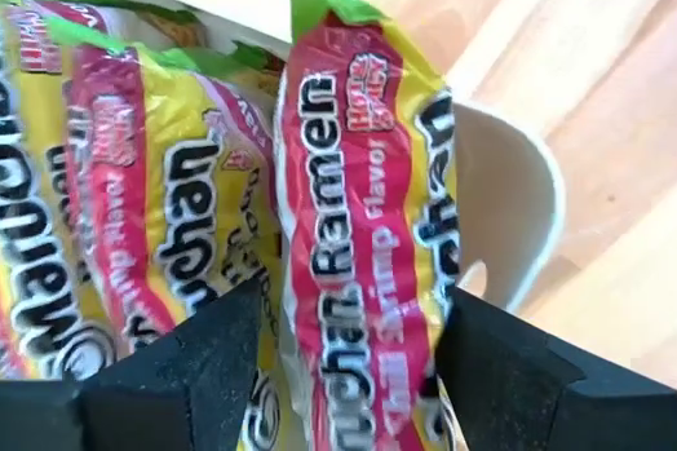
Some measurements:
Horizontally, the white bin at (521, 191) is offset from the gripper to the right.
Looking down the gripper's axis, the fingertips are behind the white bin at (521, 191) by 64 mm.
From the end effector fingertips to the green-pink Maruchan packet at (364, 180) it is 41 mm.
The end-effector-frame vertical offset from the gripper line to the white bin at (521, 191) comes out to 10 mm up.
